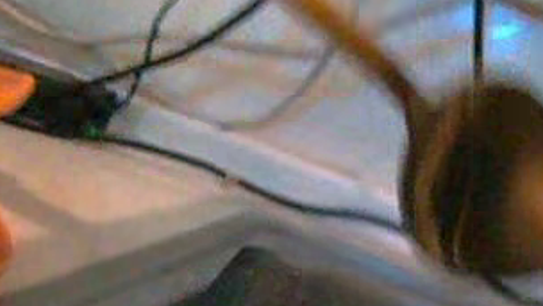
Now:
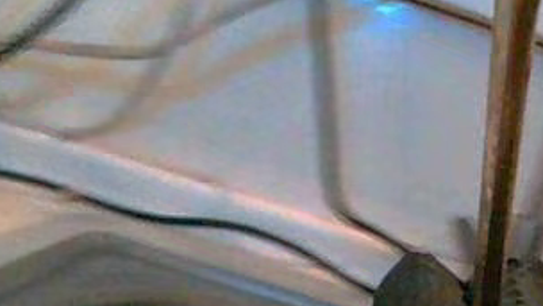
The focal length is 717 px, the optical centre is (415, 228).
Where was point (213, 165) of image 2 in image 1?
[357, 162]
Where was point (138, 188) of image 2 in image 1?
[288, 179]
